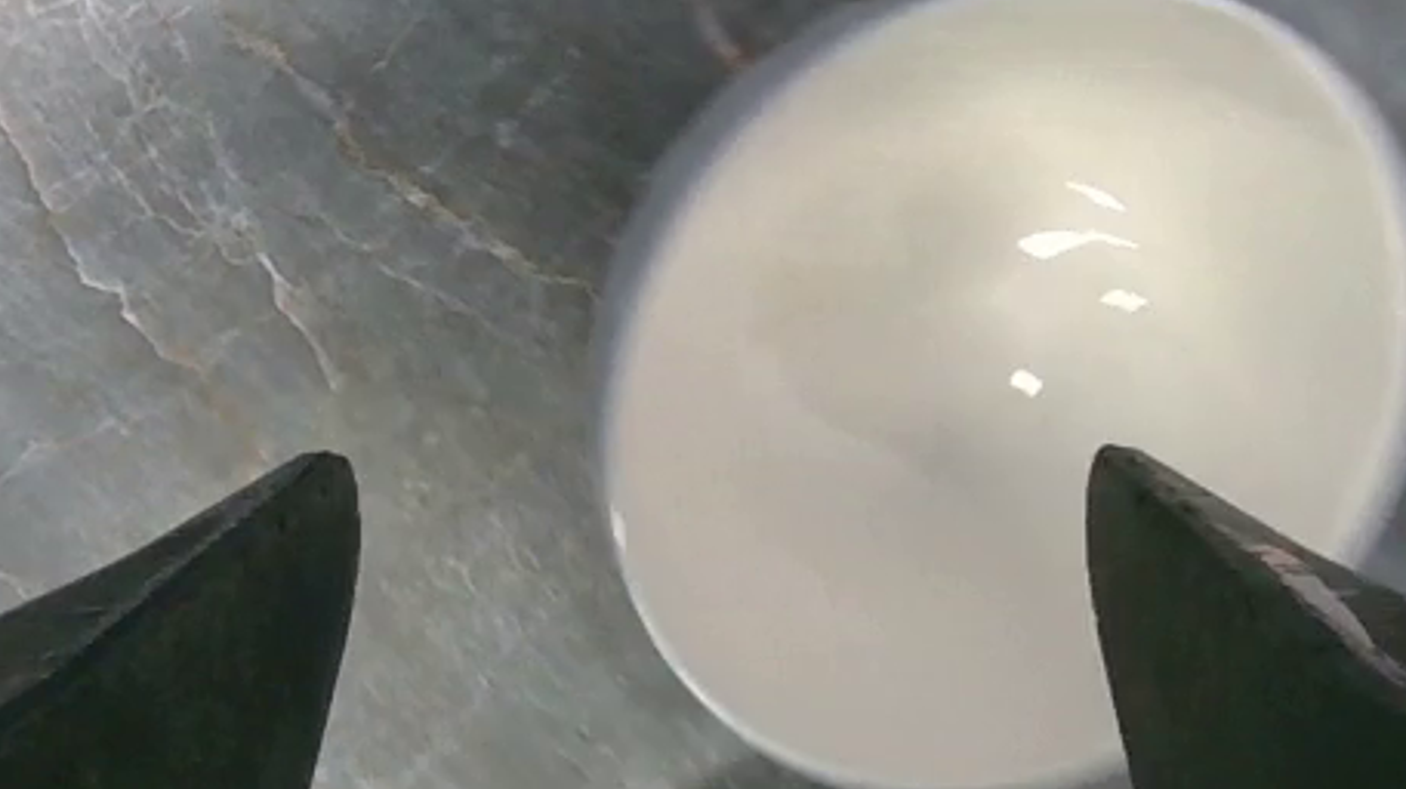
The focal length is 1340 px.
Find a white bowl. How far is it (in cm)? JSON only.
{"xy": [1034, 235], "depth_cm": 21.6}
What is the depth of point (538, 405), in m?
0.224
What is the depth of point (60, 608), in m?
0.099
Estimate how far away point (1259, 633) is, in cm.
10.0
